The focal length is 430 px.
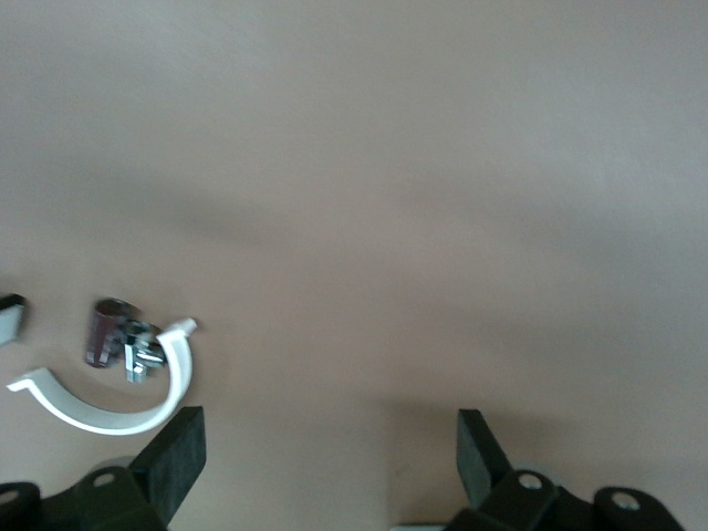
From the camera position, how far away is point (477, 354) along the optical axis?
1.341 ft

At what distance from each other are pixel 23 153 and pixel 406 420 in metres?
0.424

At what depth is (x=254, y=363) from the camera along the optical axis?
0.421 m

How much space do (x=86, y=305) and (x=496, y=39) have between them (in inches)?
16.70

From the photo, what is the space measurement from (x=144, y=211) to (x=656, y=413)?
52.5 cm

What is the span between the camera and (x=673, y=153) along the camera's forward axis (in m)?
0.339

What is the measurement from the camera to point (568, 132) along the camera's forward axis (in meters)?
0.336

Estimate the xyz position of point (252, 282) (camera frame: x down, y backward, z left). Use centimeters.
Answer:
(1.1, -39.1, 9.5)

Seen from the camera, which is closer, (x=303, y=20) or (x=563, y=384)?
(x=303, y=20)

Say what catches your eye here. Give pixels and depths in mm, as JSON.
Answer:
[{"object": "small dark clip", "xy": [112, 332], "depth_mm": 387}]

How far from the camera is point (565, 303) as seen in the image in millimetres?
388

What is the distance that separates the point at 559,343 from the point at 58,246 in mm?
470

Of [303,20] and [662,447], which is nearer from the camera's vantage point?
[303,20]

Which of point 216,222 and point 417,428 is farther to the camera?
point 417,428

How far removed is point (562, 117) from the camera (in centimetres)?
33.2

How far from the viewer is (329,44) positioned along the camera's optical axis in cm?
32.0

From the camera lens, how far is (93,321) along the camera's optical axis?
383 mm

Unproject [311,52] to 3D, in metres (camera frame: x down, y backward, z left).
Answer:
(-0.165, -0.322, 0.035)
